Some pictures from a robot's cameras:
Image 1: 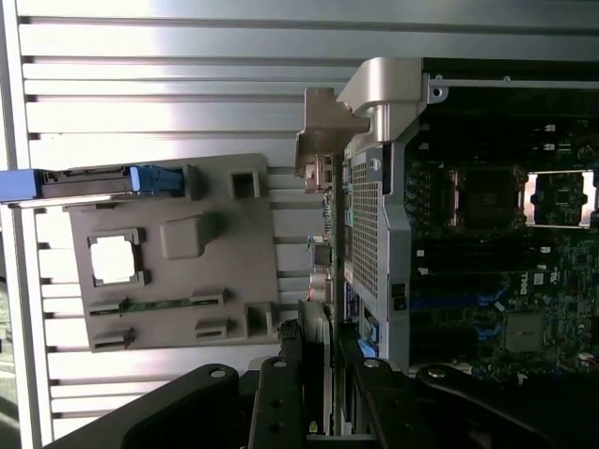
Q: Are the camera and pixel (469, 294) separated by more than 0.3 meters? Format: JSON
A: {"estimate": true}
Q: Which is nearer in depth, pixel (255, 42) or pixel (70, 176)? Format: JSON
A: {"estimate": "pixel (70, 176)"}
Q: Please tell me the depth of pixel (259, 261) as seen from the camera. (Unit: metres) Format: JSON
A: {"estimate_m": 0.422}
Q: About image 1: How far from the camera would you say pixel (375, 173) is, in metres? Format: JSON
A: {"estimate_m": 0.275}
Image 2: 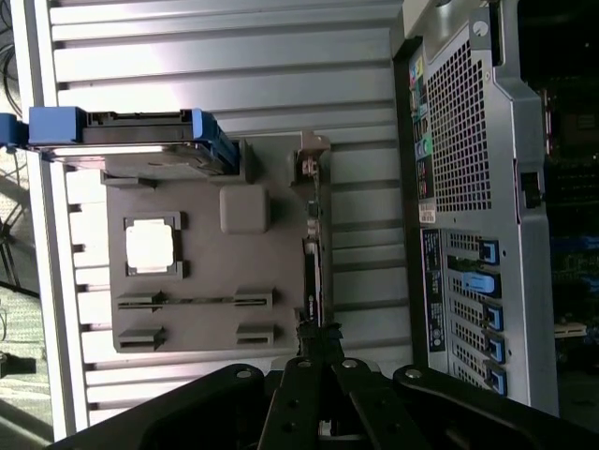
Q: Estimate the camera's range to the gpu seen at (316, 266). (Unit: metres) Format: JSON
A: {"estimate_m": 0.288}
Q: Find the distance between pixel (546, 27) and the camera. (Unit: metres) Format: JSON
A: {"estimate_m": 0.342}
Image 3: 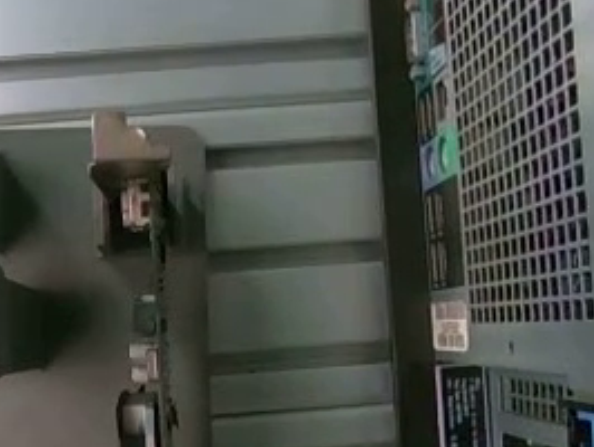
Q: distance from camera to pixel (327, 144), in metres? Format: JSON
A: {"estimate_m": 0.354}
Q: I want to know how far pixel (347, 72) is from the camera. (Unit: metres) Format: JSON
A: {"estimate_m": 0.359}
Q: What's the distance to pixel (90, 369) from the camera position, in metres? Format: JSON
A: {"estimate_m": 0.326}
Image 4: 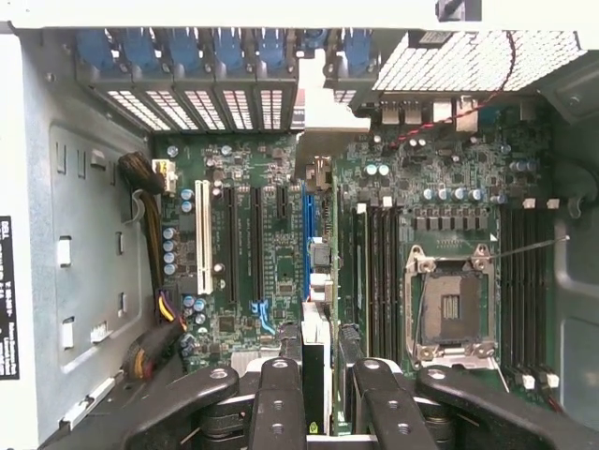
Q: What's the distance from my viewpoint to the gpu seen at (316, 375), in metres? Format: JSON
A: {"estimate_m": 0.129}
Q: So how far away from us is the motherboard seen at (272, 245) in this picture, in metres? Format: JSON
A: {"estimate_m": 0.294}
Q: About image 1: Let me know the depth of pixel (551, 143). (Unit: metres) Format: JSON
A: {"estimate_m": 0.410}
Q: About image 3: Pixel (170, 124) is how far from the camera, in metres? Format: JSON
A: {"estimate_m": 0.348}
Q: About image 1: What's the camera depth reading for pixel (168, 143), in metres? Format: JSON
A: {"estimate_m": 0.410}
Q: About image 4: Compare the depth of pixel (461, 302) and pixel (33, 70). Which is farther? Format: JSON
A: {"estimate": "pixel (461, 302)"}
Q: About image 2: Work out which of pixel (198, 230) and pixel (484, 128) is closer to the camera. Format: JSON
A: {"estimate": "pixel (484, 128)"}
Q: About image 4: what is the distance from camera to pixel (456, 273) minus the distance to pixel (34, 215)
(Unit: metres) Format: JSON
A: {"estimate_m": 0.153}
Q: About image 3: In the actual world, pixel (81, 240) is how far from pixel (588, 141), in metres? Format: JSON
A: {"estimate_m": 0.192}
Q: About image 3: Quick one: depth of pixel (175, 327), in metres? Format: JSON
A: {"estimate_m": 0.331}
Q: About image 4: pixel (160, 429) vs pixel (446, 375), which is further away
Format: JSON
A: {"estimate": "pixel (446, 375)"}
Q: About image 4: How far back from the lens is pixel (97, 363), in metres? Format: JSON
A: {"estimate_m": 0.198}
